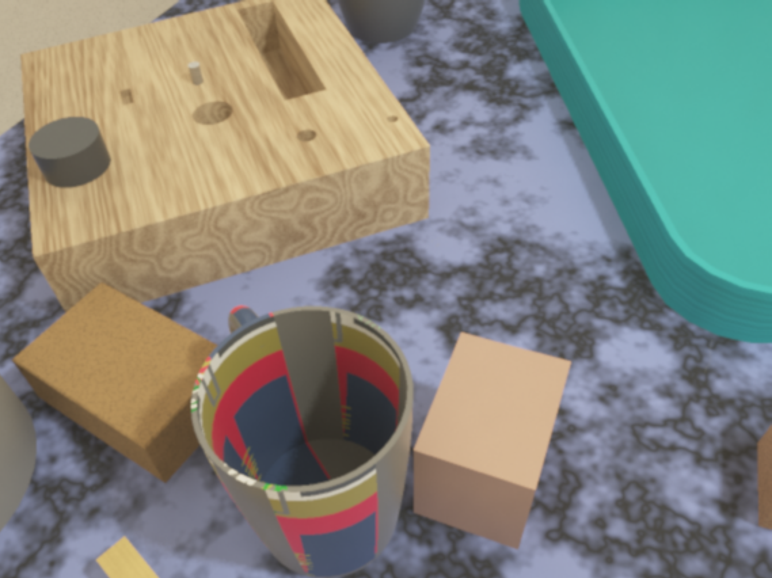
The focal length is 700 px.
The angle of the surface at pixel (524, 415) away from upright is 90°.
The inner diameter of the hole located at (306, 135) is 11 mm.
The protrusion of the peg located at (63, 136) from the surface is 19 mm.
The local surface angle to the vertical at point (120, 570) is 90°.
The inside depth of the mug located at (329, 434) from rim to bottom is 79 mm.
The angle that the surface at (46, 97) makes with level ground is 0°.
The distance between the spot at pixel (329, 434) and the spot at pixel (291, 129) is 174 mm.
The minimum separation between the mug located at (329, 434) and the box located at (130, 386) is 9 mm.
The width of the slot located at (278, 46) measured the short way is 26 mm.
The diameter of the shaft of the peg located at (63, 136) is 36 mm.
